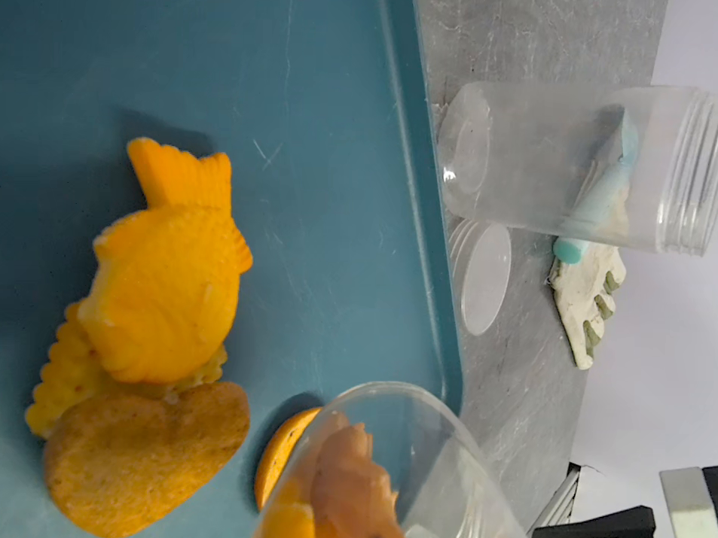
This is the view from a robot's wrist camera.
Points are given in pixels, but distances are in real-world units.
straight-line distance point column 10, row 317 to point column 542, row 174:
0.202 m
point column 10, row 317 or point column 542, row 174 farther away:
Point column 542, row 174
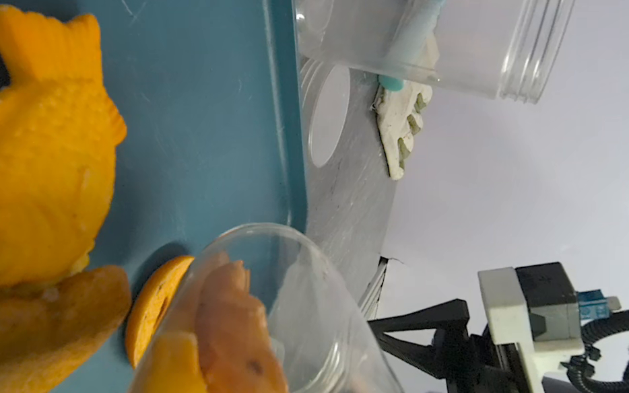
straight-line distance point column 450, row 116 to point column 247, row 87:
0.612 m
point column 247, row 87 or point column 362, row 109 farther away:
Point column 362, row 109
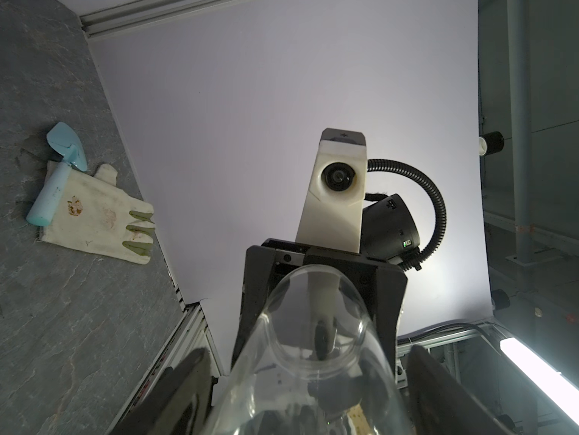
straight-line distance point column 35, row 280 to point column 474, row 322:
1.090 m
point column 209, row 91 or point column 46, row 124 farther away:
Point column 209, row 91
